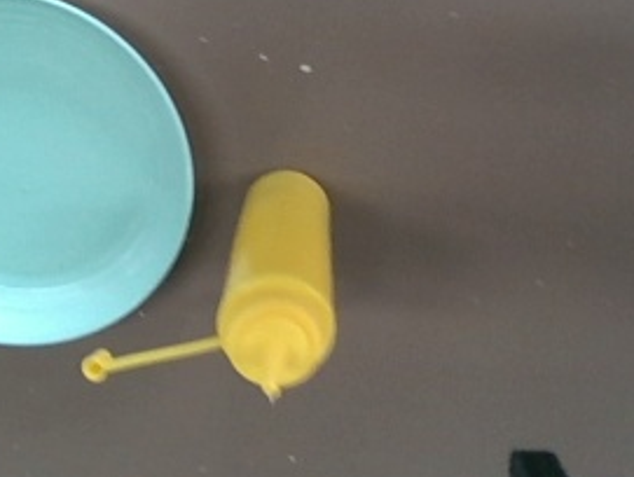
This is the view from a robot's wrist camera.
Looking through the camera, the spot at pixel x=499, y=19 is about 46.1 centimetres away.
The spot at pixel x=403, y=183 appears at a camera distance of 49.7 centimetres.
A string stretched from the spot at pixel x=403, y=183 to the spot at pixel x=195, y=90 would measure 12.4 centimetres.
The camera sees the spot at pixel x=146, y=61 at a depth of 47.2 centimetres.
